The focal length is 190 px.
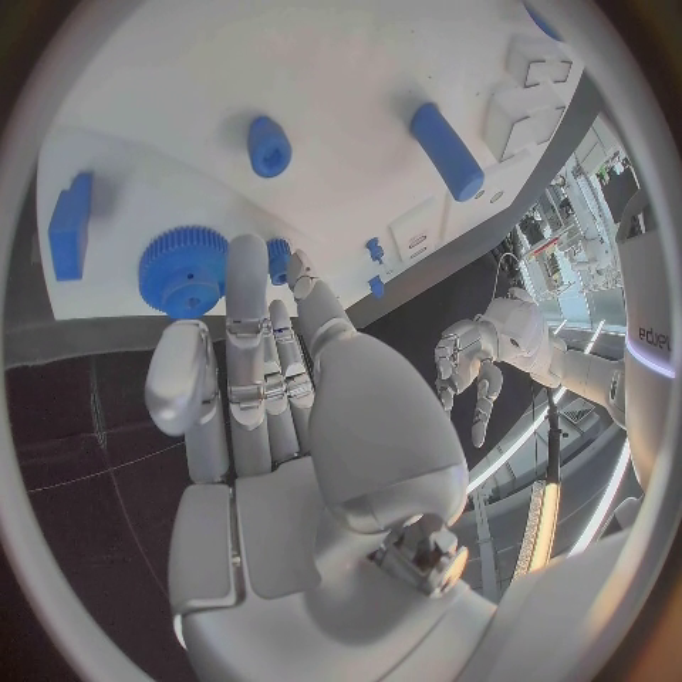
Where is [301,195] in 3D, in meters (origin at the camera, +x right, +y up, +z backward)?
(-0.020, 0.071, -0.105)

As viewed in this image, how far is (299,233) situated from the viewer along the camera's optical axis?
0.137 m

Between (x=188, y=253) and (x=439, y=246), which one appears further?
(x=439, y=246)

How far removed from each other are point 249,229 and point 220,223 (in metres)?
0.020

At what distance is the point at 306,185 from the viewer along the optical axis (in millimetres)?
99

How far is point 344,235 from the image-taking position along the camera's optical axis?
0.166m

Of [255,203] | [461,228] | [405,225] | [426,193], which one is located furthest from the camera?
[461,228]

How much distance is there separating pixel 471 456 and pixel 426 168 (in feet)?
5.112

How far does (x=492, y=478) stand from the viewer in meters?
2.207

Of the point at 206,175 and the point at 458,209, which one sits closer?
the point at 206,175

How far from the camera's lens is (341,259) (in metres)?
0.208

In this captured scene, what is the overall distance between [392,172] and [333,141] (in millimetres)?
56

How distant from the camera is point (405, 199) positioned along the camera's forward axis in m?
0.147

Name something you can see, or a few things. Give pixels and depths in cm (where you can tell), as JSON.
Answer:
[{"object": "blue block", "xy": [68, 226]}, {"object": "blue gear", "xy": [182, 272], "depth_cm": 8.2}]

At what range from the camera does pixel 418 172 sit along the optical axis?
118 millimetres

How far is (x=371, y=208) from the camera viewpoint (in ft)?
0.473

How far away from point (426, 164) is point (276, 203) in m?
0.112

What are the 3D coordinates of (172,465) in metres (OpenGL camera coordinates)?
(-0.546, -0.339, -0.460)
